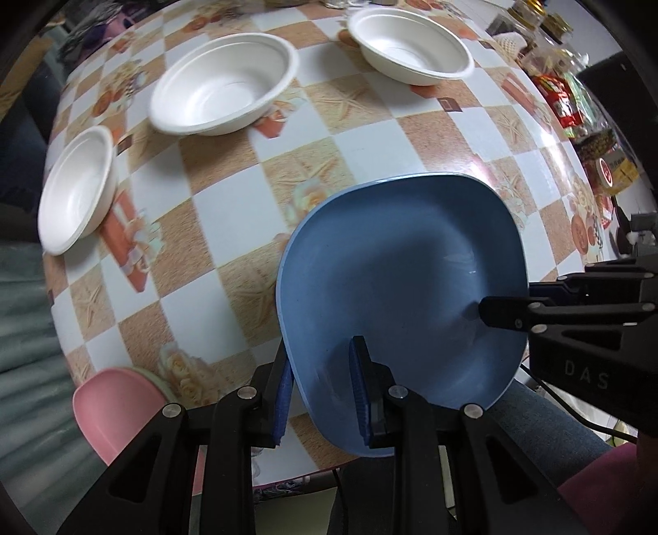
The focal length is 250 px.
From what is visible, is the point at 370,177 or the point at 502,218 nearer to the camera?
the point at 502,218

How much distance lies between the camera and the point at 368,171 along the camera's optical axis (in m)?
0.185

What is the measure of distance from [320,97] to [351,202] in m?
0.147

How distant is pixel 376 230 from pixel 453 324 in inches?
2.97

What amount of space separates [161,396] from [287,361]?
131mm

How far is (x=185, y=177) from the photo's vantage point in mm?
180

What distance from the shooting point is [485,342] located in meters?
0.136

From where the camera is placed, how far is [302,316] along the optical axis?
11.6cm

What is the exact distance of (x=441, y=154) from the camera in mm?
188

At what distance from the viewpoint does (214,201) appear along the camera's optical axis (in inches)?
7.10

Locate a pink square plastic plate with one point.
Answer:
[119,405]

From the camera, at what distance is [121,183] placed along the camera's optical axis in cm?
17.7

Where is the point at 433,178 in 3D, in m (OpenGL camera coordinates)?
(0.055, 0.051, -0.113)

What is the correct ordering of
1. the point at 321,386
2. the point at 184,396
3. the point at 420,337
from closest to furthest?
the point at 321,386, the point at 420,337, the point at 184,396

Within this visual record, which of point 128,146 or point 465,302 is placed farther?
point 128,146

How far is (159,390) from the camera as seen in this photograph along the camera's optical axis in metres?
0.151

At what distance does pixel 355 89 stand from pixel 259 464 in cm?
35.1

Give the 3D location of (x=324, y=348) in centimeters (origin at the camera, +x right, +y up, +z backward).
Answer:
(0.0, -3.4, -12.3)
